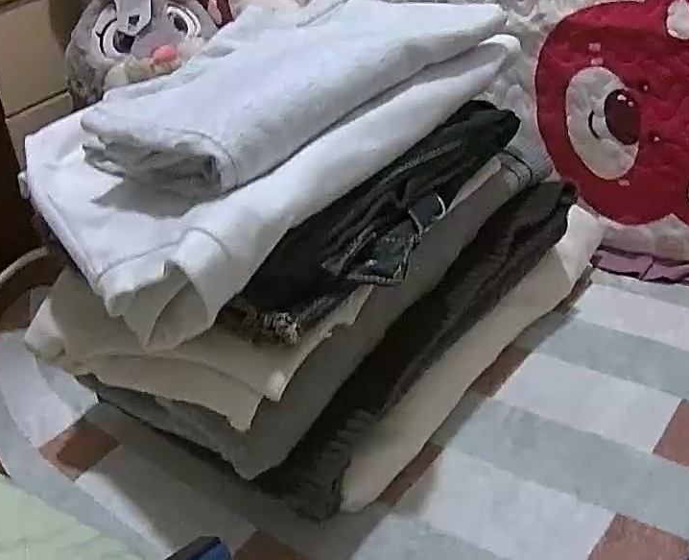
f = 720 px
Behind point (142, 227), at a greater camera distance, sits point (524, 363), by 8.0 inches.
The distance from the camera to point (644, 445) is 19.4 inches.
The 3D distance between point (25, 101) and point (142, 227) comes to 22.8 inches.
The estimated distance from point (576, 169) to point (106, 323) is 18.8 inches.
